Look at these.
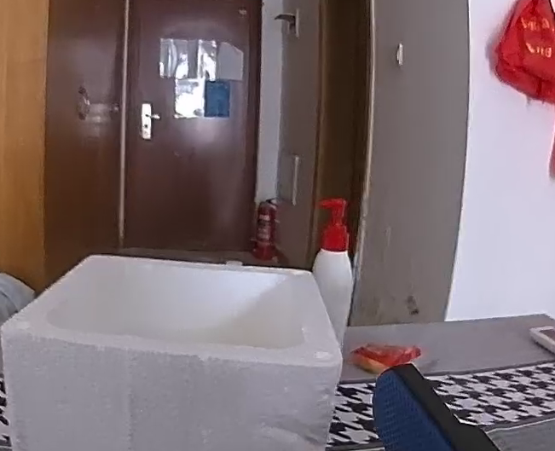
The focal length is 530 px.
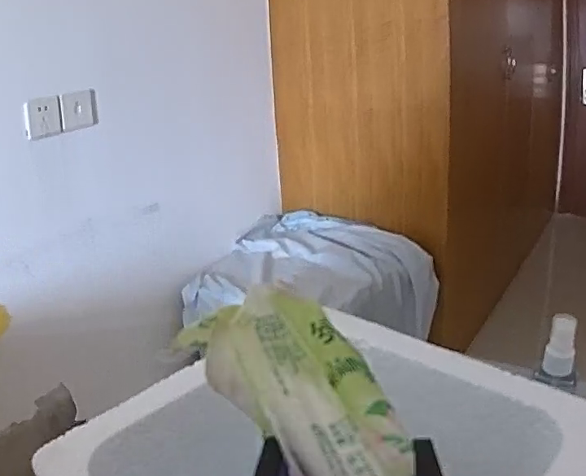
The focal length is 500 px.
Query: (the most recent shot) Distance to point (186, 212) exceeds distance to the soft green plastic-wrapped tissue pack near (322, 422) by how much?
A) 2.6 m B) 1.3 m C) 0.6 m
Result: B
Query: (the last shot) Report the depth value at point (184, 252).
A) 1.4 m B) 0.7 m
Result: A
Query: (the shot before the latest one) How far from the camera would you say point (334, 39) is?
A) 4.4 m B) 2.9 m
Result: B
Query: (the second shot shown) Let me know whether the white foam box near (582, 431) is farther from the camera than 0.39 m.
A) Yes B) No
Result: B
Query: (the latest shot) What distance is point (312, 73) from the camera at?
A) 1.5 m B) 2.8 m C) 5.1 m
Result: A
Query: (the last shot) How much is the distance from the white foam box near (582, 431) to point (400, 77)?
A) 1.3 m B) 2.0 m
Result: A
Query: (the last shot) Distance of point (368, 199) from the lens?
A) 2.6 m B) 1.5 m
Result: B
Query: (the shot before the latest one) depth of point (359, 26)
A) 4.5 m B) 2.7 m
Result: B
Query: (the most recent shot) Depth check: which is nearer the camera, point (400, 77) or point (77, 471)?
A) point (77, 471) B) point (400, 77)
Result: A
